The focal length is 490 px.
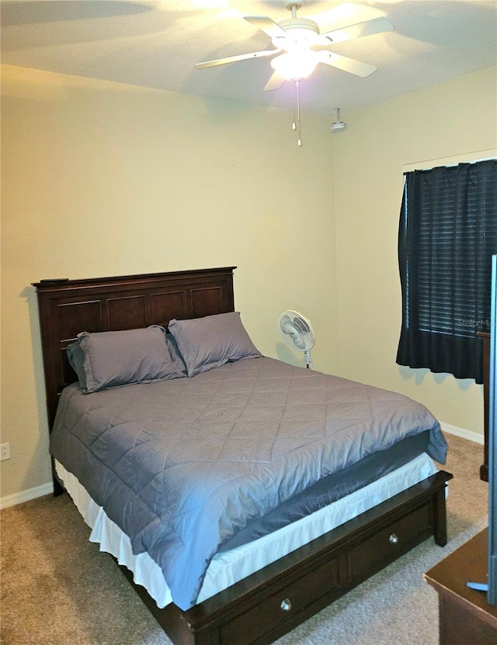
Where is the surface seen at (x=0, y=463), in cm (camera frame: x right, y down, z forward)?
(-157, 90, 314)

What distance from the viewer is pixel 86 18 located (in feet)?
7.67

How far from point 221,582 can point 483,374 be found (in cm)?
237

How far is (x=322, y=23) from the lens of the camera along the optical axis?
8.48ft

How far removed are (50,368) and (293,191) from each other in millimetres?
2495

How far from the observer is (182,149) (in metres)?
3.70

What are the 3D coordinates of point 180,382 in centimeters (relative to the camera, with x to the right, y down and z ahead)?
(-43, 38, 314)

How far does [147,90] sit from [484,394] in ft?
10.1

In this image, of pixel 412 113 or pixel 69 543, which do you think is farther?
pixel 412 113

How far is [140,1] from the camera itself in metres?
2.20

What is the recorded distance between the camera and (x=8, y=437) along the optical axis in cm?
314

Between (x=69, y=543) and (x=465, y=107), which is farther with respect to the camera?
(x=465, y=107)

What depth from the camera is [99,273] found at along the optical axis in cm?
340

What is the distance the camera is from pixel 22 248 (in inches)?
121

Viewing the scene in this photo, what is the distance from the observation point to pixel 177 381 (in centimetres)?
318

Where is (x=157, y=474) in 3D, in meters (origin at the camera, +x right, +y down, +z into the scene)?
(-0.38, 0.63, 2.04)

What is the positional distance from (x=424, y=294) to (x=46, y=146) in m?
2.94

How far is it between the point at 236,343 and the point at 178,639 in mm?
2037

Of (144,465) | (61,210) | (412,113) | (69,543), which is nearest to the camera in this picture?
(144,465)

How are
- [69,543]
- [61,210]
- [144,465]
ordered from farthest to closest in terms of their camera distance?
[61,210]
[69,543]
[144,465]

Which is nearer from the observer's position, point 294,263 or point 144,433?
point 144,433

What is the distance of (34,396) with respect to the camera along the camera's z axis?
3195mm

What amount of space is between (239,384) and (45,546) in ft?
4.58
